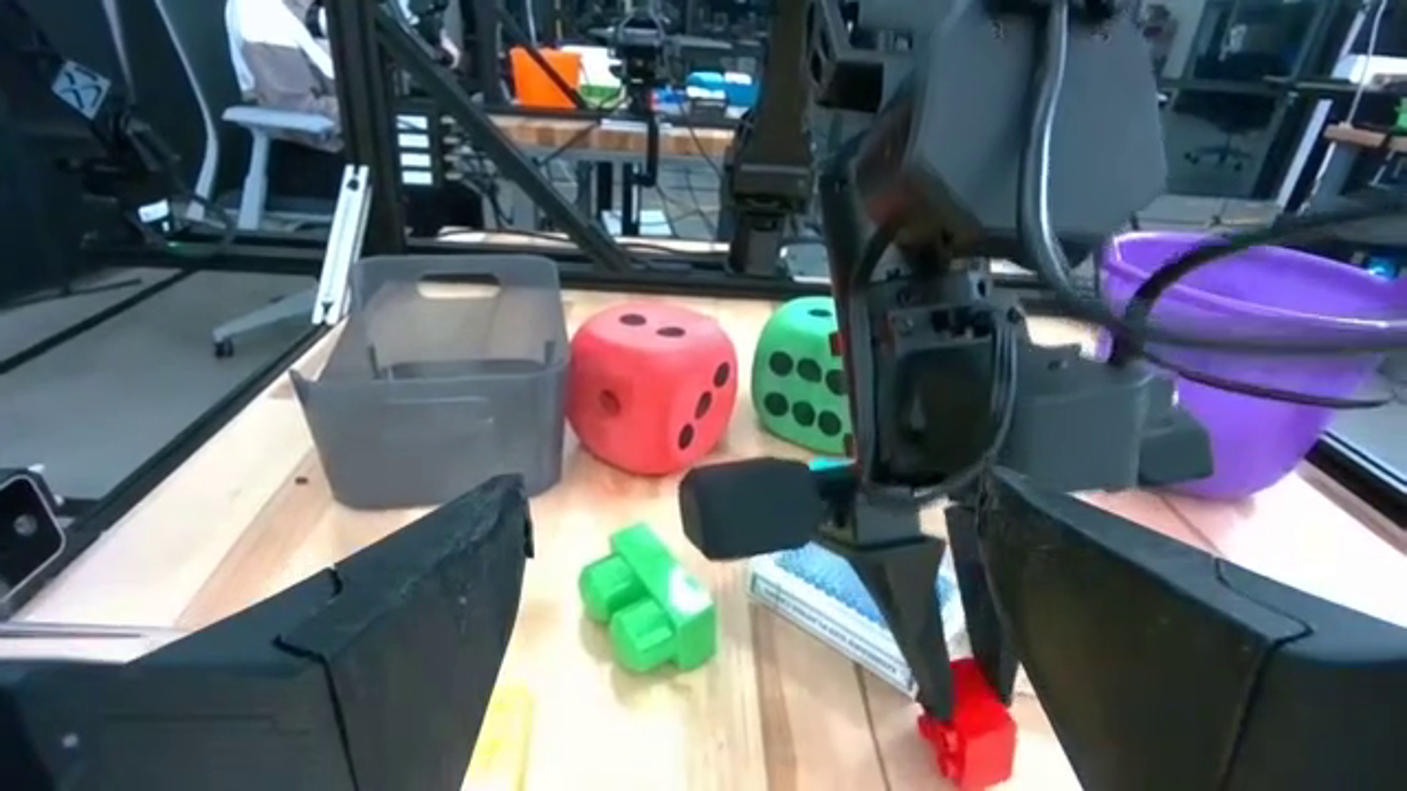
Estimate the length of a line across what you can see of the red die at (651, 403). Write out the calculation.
Physical span ≈ 10.4 cm
Edge pixels: (651, 304), (651, 473)
Span in the image = 473 − 304 = 169 px
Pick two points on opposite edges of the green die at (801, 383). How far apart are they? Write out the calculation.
Physical span ≈ 9.4 cm
Edge pixels: (801, 299), (801, 444)
Span in the image = 444 − 299 = 145 px
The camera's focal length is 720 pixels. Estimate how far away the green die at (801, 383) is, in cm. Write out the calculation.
Depth = focal length × physical span / span in the image = 720 × 9.4 / 145 = 46.7 cm
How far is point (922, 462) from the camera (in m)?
0.23
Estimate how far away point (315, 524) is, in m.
0.37
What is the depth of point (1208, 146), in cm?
443.3
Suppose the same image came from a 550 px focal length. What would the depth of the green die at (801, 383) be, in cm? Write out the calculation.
Depth = focal length × physical span / span in the image = 550 × 9.4 / 145 = 35.7 cm
